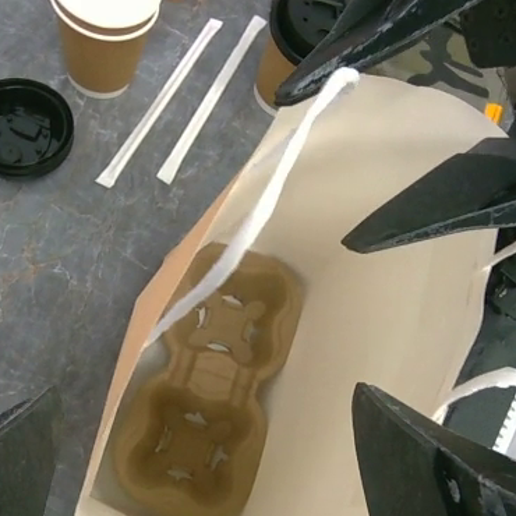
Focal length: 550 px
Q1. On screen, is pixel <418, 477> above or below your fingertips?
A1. below

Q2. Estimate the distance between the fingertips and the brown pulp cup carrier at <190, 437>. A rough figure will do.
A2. approx. 30 centimeters

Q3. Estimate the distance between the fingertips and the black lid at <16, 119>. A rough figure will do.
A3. approx. 42 centimeters

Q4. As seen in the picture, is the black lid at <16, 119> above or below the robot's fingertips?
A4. above

